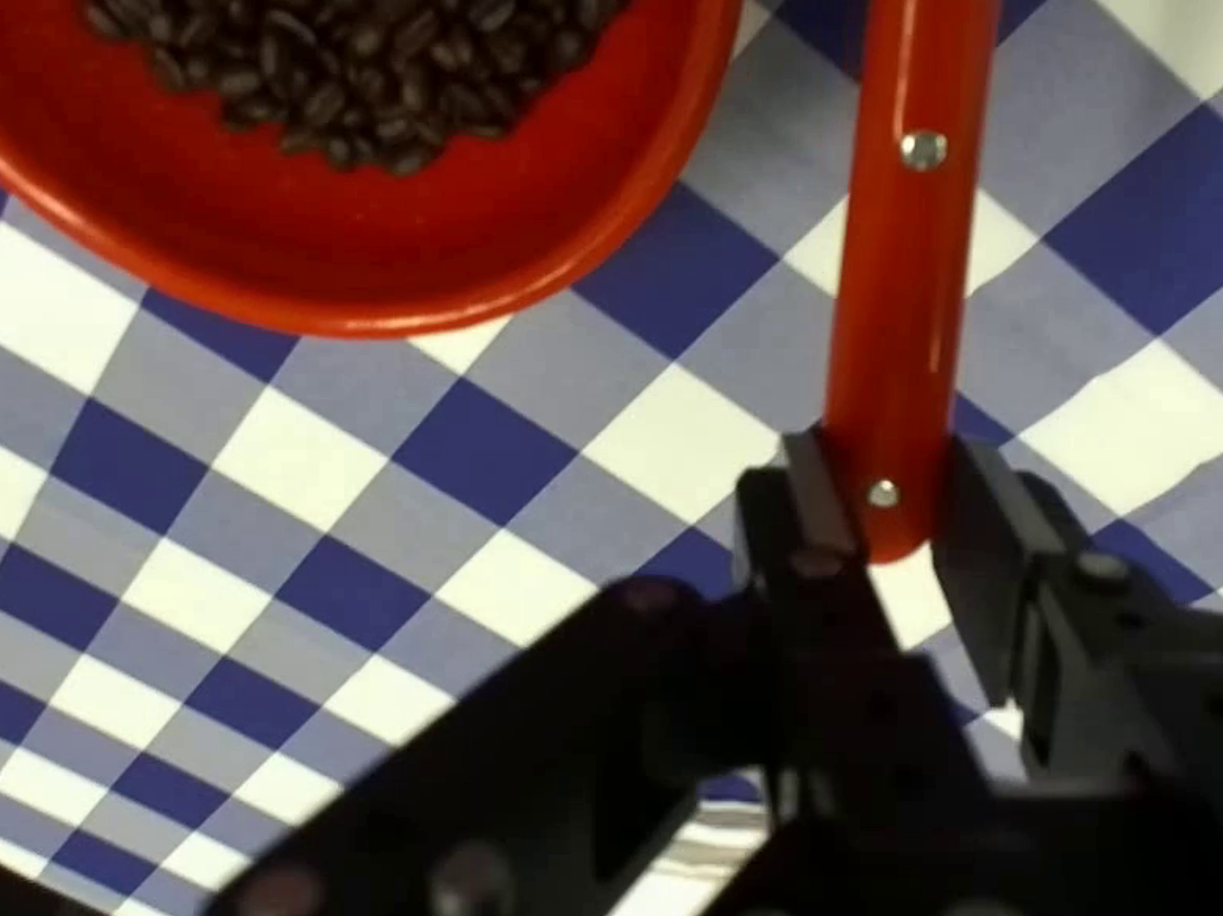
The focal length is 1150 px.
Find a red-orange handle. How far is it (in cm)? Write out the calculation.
Position in the image: (932, 14)
Edge pixels: (843, 255), (966, 270)
Size in pixels = √((966 − 843)² + (270 − 255)²) = 124 px
Physical size ≈ 1.6 cm
Distance from the camera = focal length × physical size ÷ size in pixels = 1150 × 1.6 ÷ 124 = 14.8 cm
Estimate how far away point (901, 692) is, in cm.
10.0
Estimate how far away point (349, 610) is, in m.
0.382
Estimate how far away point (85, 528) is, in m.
0.377
